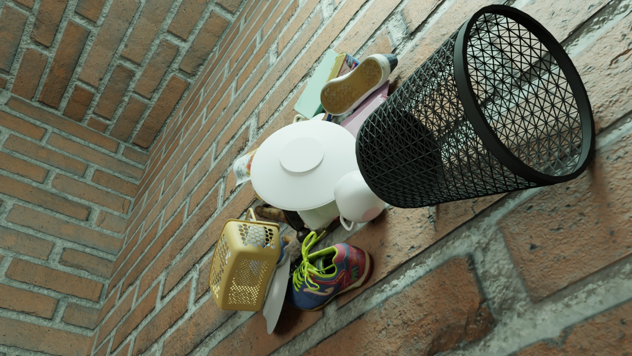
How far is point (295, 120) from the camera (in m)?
1.22
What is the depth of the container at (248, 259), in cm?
99.7
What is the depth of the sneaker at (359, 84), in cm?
103.4
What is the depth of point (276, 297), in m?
0.95
